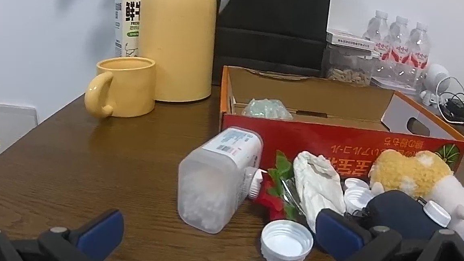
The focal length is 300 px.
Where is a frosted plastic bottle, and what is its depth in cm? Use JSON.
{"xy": [214, 176], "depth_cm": 22.6}
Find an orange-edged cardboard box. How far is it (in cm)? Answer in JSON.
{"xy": [367, 117], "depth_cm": 53.2}
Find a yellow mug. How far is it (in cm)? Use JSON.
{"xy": [122, 88], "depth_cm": 43.2}
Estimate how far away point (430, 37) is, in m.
0.657
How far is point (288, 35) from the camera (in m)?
0.605
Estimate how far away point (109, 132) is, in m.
0.405
